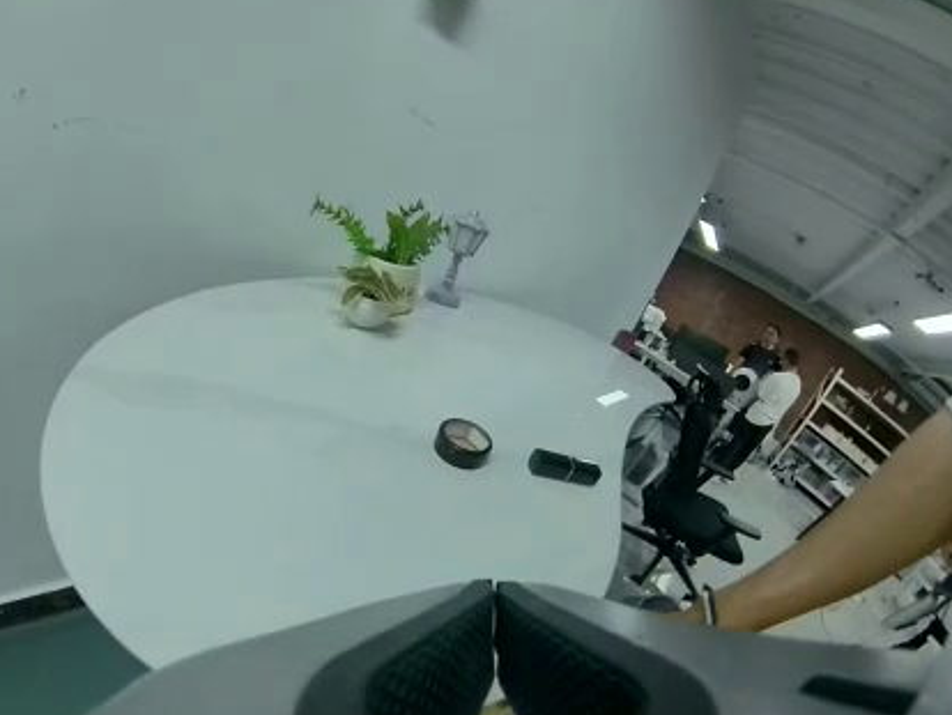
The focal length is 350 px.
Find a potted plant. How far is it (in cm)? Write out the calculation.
Location: (369, 300)
Edge pixels: (340, 270), (389, 319)
Size in the image = √((389 - 340)² + (319 - 270)²) = 69 px
Physical size ≈ 8.8 cm
Distance from the camera = focal length × physical size / size in the image = 350 × 8.8 / 69 = 44.6 cm
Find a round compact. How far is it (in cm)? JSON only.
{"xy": [461, 442], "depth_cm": 29.1}
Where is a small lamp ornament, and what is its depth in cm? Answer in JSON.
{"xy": [465, 237], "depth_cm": 63.2}
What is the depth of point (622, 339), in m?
2.043
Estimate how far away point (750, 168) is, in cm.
246.7
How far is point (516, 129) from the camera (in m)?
0.656
